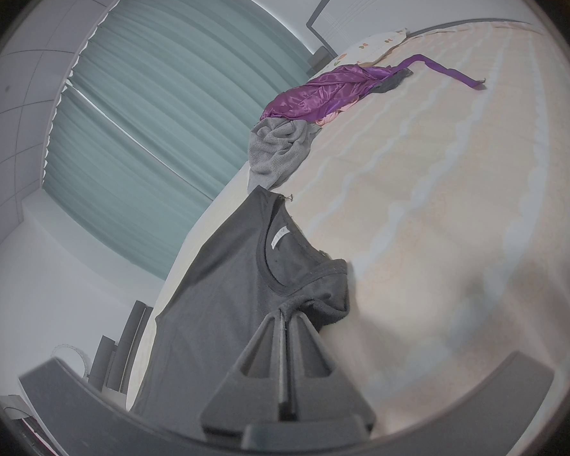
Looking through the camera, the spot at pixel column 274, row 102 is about 15.2 inches away.
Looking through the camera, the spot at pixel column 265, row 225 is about 10.1 inches away.
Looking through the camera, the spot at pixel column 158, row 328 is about 16.1 inches away.
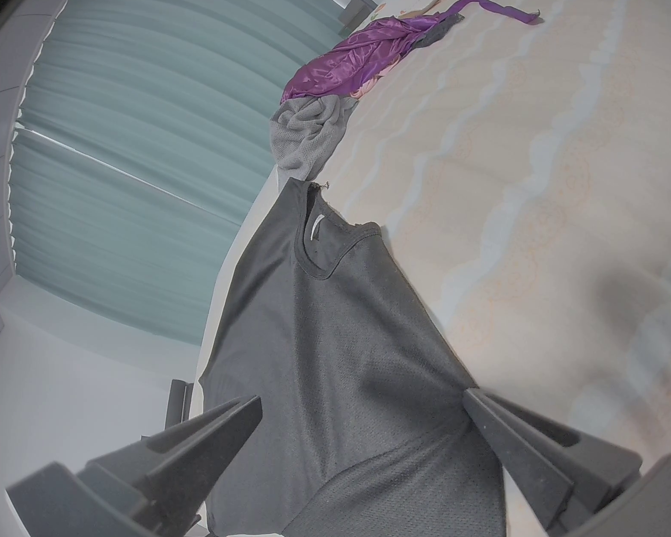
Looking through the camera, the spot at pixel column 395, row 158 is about 7.3 inches away.
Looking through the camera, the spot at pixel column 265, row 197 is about 33.3 inches away.
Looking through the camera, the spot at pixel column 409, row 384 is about 3.6 inches away.
